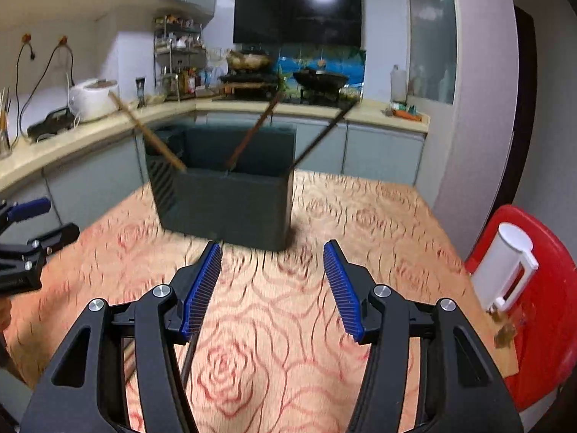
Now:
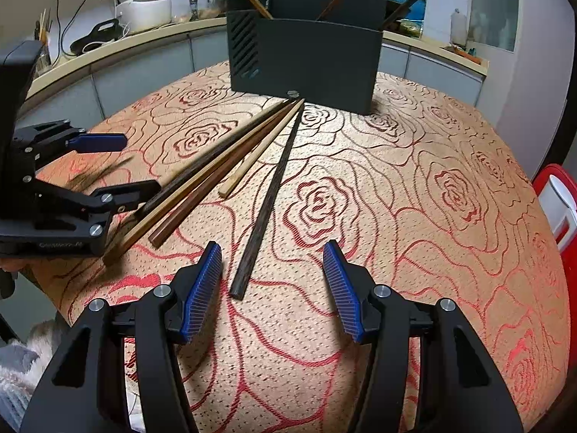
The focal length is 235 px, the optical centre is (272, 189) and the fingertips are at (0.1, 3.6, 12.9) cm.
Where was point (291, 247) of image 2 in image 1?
[203, 400]
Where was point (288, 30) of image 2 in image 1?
[199, 183]
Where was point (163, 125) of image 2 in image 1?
[105, 275]
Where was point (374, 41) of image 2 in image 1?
[277, 192]
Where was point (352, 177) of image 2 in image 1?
[253, 338]
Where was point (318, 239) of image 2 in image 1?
[221, 396]
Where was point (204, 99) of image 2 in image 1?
[137, 241]
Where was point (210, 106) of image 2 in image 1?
[142, 253]
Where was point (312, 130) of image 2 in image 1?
[225, 286]
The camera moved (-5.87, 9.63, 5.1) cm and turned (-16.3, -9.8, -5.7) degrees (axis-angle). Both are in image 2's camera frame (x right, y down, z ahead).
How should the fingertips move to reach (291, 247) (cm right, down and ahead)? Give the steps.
Same point in image 1: (203, 400)
Lens distortion: too large to triangulate
Depth ≈ 13.7 cm
Right of the camera = (x - centre x) × depth / focal length = (291 - 272) × 13.7 / 235 = 1.1 cm
Down from the camera = (y - centre y) × depth / focal length = (247 - 189) × 13.7 / 235 = 3.4 cm
From the fingertips = (right, down, depth) - fingertips = (1.1, 3.4, 13.7) - (0.1, 3.6, 12.9) = (1.0, -0.2, 0.8) cm
If I closed now, would that point be between the fingertips? maybe
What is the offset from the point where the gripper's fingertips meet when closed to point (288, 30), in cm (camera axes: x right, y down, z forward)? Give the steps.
Same point in image 1: (199, 183)
Lens distortion: too large to triangulate
Depth ≈ 23.9 cm
Right of the camera ≈ 2.0 cm
Down from the camera ≈ -19.4 cm
From the fingertips = (right, down, depth) - fingertips = (2.0, -19.4, 23.9) - (0.1, 3.6, 12.9) = (1.9, -23.0, 11.0) cm
If I closed now, would that point be between the fingertips? no
